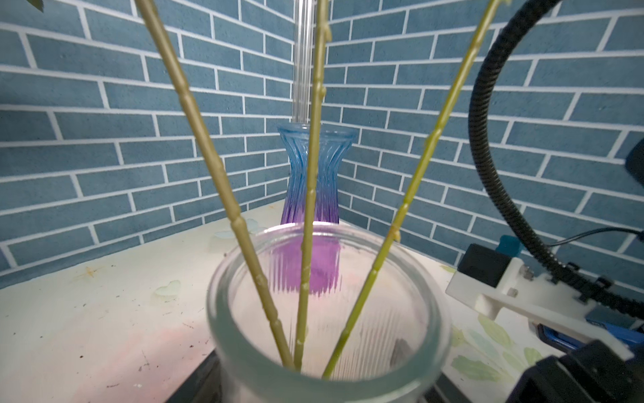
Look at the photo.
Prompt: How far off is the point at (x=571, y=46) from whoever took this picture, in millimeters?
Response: The camera is separated from the point at (x=571, y=46) by 323 mm.

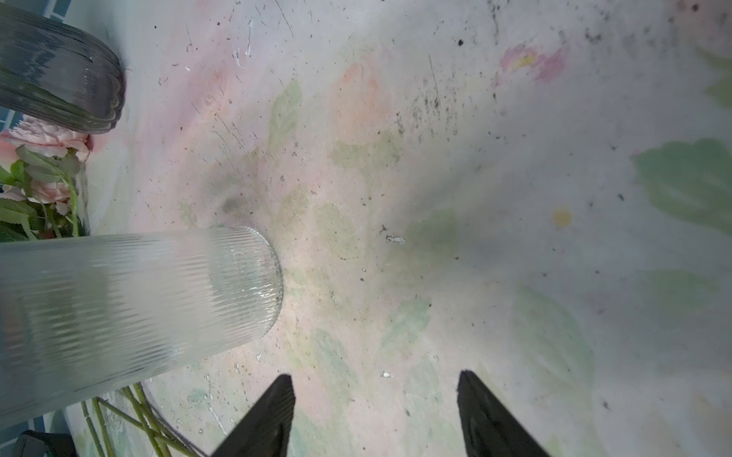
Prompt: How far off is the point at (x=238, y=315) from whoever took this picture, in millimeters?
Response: The camera is separated from the point at (x=238, y=315) by 170 mm.

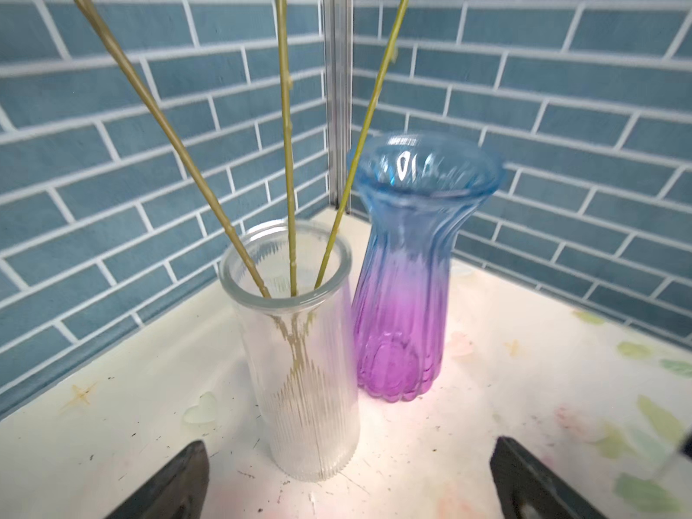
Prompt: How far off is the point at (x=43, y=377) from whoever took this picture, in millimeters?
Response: The camera is separated from the point at (x=43, y=377) by 332 mm.

